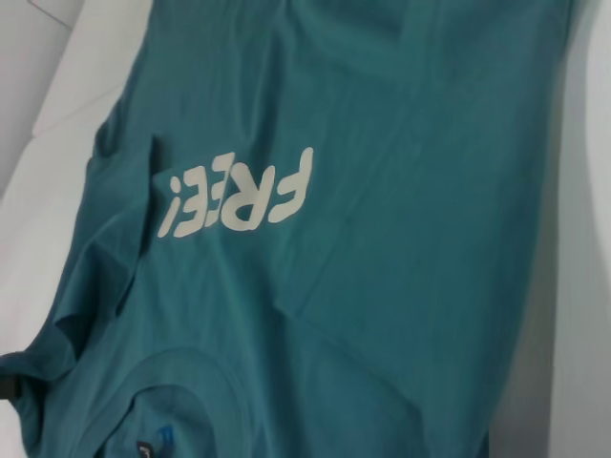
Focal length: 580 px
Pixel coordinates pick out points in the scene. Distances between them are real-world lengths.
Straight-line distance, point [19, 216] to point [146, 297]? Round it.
Approximately 42 cm
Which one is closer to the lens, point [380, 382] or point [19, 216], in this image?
Point [380, 382]
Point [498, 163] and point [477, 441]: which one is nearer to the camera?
Point [477, 441]
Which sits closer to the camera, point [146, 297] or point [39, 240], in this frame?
Point [146, 297]
